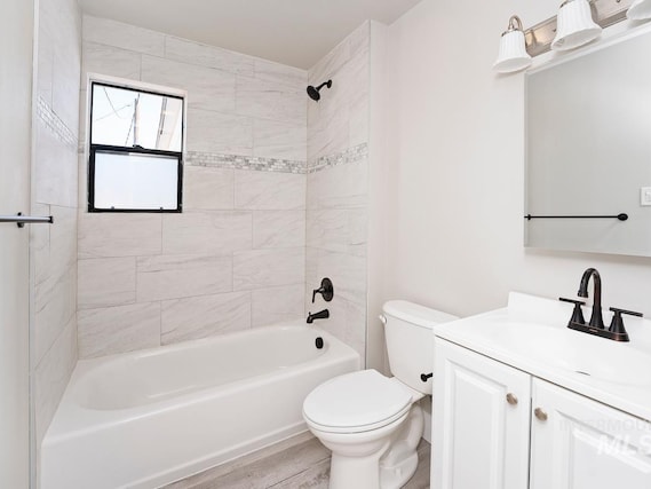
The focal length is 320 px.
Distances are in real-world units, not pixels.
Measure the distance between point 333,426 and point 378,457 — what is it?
0.34 m

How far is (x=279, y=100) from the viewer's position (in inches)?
102

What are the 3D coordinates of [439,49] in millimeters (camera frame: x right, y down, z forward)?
(634, -1073, 1732)

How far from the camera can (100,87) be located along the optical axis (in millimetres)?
2068

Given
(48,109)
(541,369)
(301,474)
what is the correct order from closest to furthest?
(541,369) < (48,109) < (301,474)

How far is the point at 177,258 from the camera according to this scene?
226 cm

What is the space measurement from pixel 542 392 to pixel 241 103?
2476mm

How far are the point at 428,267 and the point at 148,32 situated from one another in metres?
2.34

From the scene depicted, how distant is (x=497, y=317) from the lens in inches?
49.1

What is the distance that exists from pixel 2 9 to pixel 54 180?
73 centimetres

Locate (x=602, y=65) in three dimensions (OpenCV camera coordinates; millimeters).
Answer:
(981, -631, 1094)

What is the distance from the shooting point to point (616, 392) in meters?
0.71

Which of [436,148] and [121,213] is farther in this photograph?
[121,213]

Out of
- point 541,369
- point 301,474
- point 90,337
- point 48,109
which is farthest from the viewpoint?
point 90,337

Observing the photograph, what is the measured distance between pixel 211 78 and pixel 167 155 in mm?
638

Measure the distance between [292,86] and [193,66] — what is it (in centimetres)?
76

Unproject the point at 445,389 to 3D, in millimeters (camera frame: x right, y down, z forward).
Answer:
(424, 509, 1101)

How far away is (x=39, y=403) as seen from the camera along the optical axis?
4.08ft

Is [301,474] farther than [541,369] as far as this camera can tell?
Yes

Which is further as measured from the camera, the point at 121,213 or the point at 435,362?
the point at 121,213

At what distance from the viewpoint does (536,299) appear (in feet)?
4.10

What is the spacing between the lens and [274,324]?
8.48 feet

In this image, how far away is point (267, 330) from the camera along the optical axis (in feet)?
8.17
